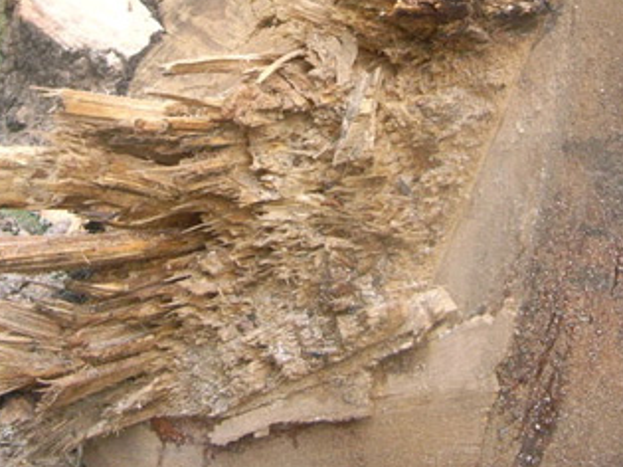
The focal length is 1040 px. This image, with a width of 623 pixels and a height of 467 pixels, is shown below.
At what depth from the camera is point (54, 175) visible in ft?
7.14

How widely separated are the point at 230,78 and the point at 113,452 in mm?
975

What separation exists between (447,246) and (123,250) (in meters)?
0.71

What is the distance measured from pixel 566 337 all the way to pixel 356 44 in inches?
30.7

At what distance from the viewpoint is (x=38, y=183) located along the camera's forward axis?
7.15 feet

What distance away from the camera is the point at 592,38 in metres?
2.21

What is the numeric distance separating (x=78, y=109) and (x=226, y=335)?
593mm

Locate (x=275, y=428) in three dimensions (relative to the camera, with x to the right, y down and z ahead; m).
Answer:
(-0.08, 0.43, 2.29)

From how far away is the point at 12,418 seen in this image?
2.42 meters

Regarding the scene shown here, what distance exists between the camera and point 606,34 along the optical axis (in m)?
2.21

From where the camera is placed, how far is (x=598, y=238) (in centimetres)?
221

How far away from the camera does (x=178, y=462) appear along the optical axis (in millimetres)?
2397

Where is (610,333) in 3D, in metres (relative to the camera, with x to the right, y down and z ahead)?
(0.62, 0.21, 2.24)

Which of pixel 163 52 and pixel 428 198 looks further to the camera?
pixel 163 52

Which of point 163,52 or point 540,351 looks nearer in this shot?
point 540,351

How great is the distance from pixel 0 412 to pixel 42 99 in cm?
209

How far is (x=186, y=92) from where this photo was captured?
2.65 m

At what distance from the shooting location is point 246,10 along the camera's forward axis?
2794mm

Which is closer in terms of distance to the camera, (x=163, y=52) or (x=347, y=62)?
(x=347, y=62)

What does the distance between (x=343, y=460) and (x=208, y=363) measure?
365 millimetres

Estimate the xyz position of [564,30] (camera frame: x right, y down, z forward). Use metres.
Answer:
(0.53, -0.43, 2.22)
